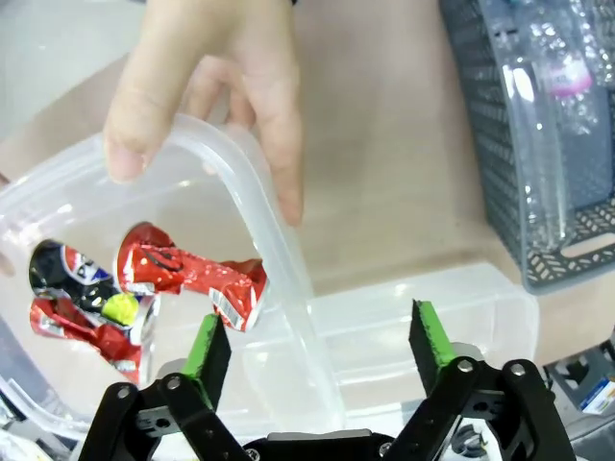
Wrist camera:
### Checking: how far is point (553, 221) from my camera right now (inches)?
about 13.1 inches

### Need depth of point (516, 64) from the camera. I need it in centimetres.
about 28.9 centimetres

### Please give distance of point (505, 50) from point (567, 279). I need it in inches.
about 9.4 inches

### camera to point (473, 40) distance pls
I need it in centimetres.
about 23.5 centimetres

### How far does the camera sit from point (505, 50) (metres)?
about 0.285 metres

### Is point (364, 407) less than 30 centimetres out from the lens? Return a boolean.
false

